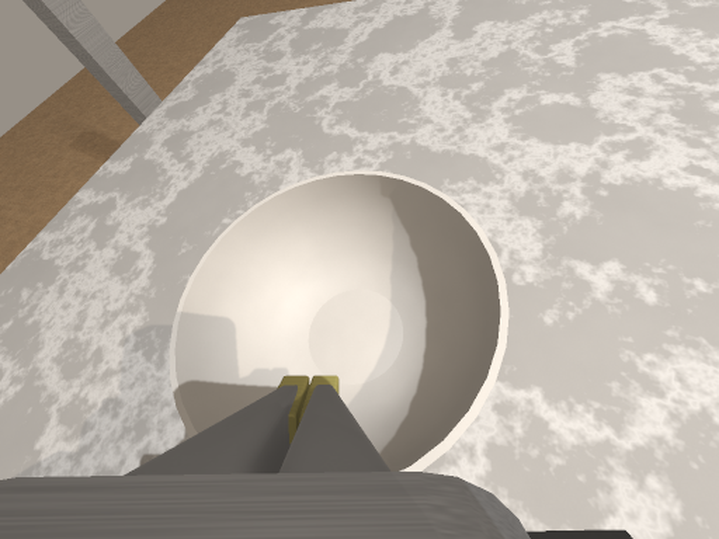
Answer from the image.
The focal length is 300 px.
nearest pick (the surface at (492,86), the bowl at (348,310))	The bowl at (348,310).
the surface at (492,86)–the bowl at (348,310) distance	264 mm.
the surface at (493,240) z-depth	208 mm.
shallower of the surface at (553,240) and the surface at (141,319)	The surface at (553,240).
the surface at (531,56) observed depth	300 mm.
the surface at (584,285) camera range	179 mm.
